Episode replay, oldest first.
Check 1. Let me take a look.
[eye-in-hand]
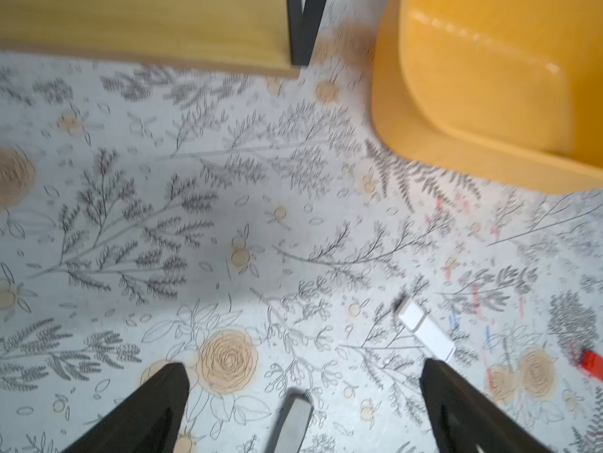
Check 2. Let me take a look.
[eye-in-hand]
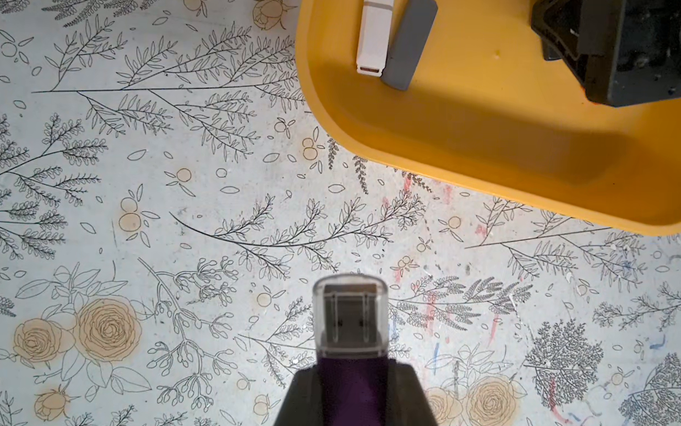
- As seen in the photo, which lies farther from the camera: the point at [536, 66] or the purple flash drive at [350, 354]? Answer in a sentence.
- Depth comparison of the point at [536, 66] and the purple flash drive at [350, 354]: the farther is the point at [536, 66].
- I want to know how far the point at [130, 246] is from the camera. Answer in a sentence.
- The camera sees the point at [130, 246] at a depth of 23.0 centimeters.
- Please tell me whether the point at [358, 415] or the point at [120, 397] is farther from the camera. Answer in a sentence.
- Of the point at [358, 415] and the point at [120, 397], the camera is farther from the point at [120, 397].
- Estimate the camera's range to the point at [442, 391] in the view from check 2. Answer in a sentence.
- The point at [442, 391] in the view from check 2 is at a depth of 27.1 centimeters.
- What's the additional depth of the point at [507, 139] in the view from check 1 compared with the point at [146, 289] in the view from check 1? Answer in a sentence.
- Depth-wise, the point at [507, 139] in the view from check 1 exceeds the point at [146, 289] in the view from check 1 by 8.2 centimeters.
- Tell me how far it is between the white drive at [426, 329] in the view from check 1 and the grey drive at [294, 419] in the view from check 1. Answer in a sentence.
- Measured in 3D, the distance from the white drive at [426, 329] in the view from check 1 to the grey drive at [294, 419] in the view from check 1 is 11.8 centimeters.
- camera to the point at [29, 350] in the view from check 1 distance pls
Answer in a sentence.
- Along the camera's viewing axis, the point at [29, 350] in the view from check 1 is 14.4 centimeters out.
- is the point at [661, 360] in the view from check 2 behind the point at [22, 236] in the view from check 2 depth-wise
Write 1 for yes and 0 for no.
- 1
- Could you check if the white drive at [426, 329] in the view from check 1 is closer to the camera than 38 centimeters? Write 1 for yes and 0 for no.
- 1
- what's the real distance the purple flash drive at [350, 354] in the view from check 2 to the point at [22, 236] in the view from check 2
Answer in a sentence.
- Taking depth into account, the purple flash drive at [350, 354] in the view from check 2 and the point at [22, 236] in the view from check 2 are 23.5 centimeters apart.
